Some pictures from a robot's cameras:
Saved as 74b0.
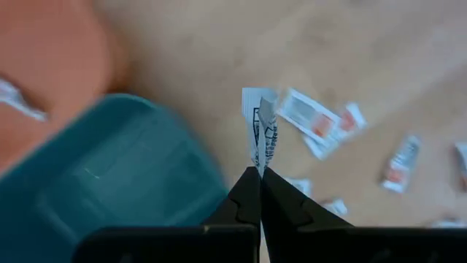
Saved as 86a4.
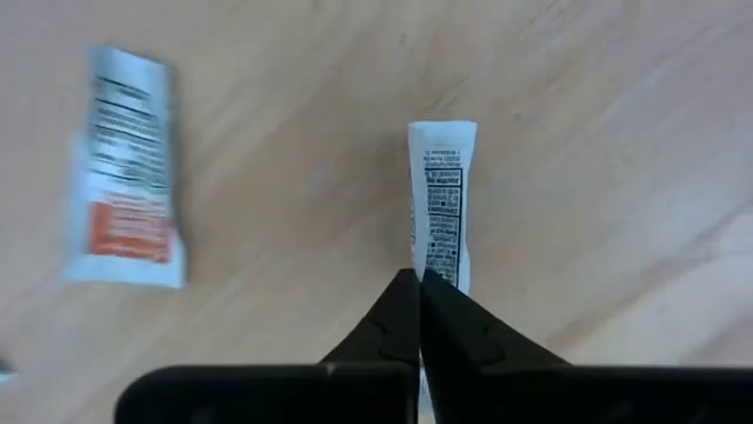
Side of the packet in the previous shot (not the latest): right.
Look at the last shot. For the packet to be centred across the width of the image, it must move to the right.
